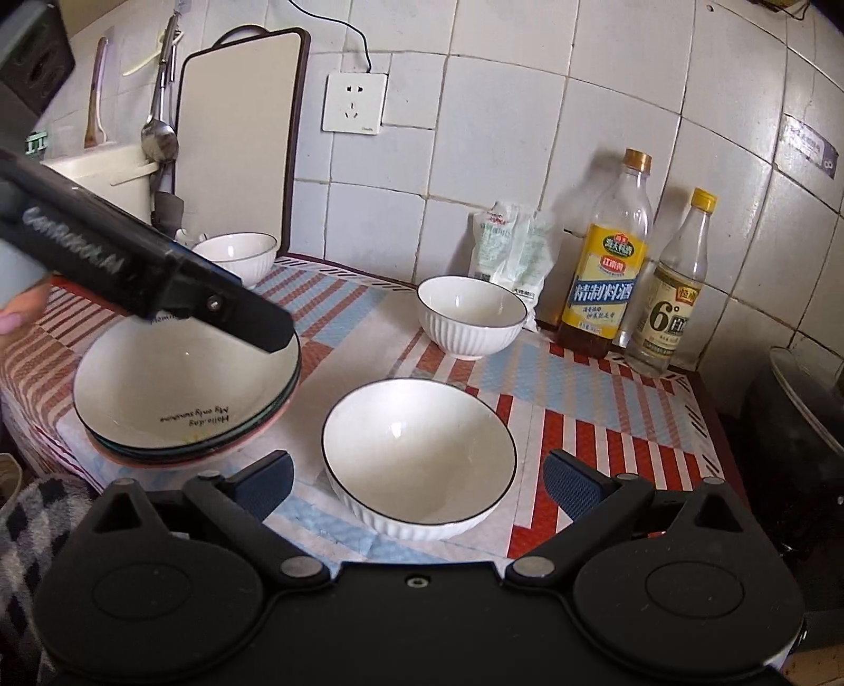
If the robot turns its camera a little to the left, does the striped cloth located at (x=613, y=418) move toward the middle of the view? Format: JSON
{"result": "no"}
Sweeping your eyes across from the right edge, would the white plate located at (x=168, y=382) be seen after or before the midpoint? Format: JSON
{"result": "after"}
